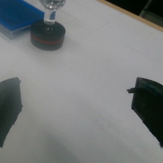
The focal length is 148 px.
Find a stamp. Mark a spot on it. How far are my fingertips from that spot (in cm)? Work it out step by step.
Where the fingertips would meet: at (76, 92), depth ≈ 11.2 cm
Stamp: at (48, 30), depth ≈ 20.9 cm
Forward = object depth - fingertip depth = 20.9 - 11.2 = 9.7 cm
Right of the fingertips ≈ -3.3 cm
Down from the fingertips ≈ -8.1 cm
Total distance = sqrt(forward^2 + right^2 + down^2) = sqrt(9.7^2 + (-3.3)^2 + (-8.1)^2) = 13.1 cm
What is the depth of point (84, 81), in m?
0.20
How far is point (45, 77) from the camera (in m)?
0.19
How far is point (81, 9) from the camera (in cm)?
35.6
